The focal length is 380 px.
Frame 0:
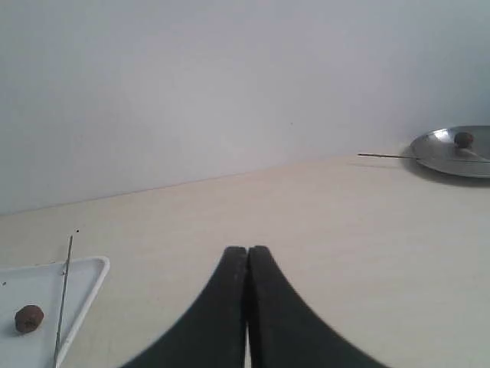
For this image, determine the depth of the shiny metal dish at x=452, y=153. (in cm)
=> Roughly 64.5 centimetres.
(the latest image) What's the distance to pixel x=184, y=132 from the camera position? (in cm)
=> Roughly 66.4 centimetres.
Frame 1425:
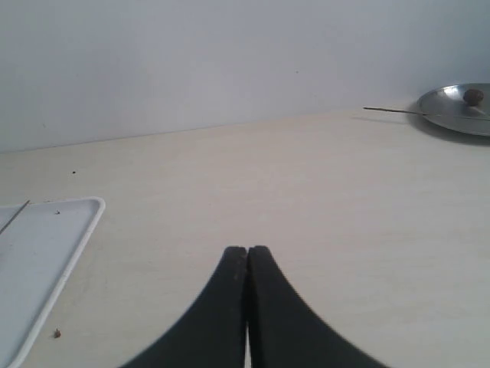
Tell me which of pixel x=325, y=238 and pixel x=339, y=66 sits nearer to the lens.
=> Pixel x=325, y=238.
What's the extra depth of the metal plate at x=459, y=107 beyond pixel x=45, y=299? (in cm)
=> Roughly 26.7 centimetres.
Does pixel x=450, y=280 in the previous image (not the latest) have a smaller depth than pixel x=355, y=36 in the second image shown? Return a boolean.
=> True
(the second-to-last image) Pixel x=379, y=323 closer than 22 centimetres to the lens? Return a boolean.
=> False
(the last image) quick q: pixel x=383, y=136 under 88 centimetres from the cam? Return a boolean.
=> True
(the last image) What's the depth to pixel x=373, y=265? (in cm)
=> Roughly 36.2 centimetres.
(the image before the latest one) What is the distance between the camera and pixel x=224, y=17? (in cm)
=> Roughly 58.4 centimetres.
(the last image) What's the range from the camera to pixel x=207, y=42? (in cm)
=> Roughly 60.9 centimetres.
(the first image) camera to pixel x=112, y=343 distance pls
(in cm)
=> Roughly 38.0 centimetres.
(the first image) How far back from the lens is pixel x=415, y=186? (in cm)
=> Roughly 56.5 centimetres.
